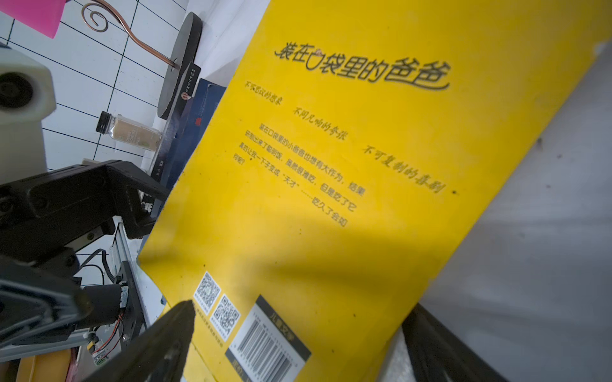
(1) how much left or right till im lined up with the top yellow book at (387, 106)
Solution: 3.6 cm right
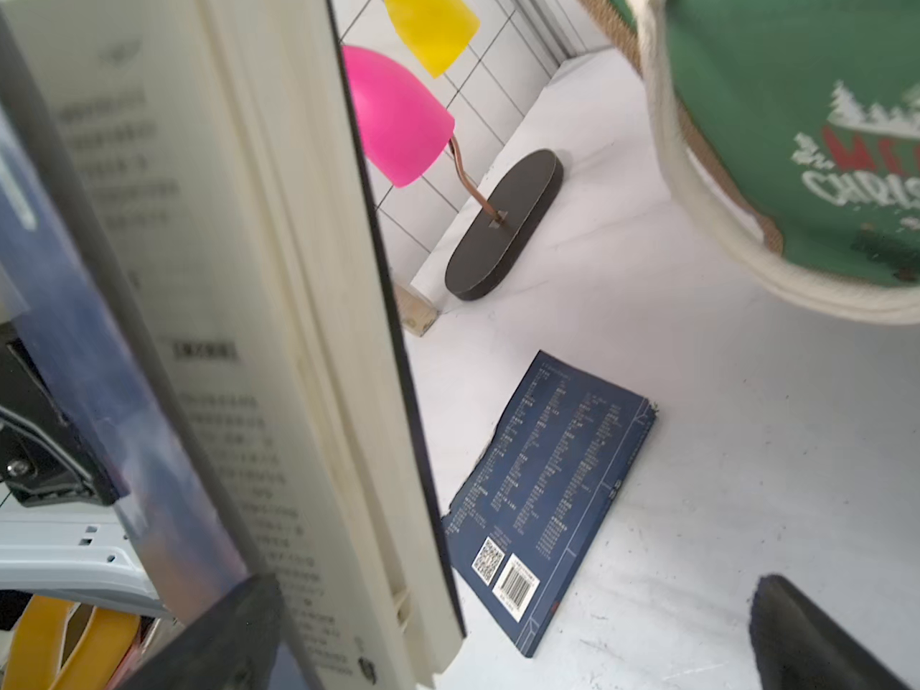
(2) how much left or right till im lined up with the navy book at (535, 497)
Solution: 1.4 cm right
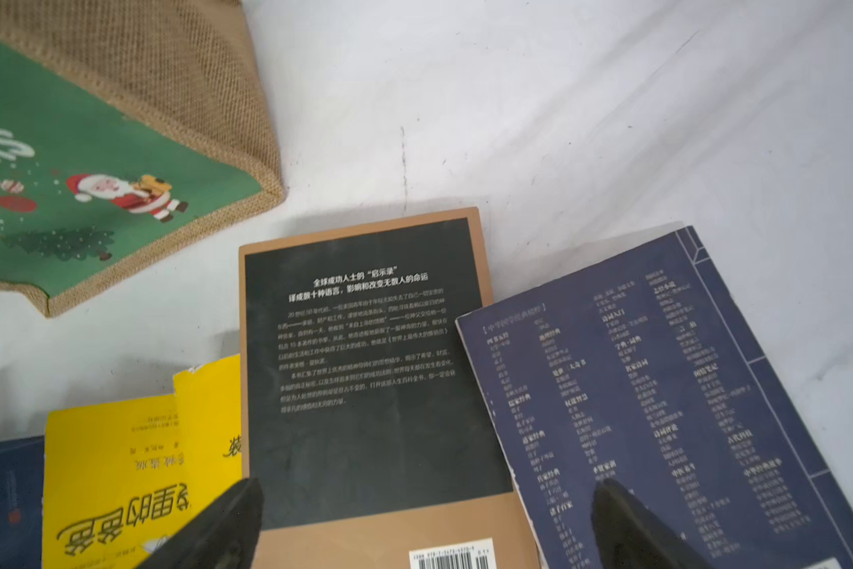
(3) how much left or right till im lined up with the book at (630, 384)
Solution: 10.0 cm right
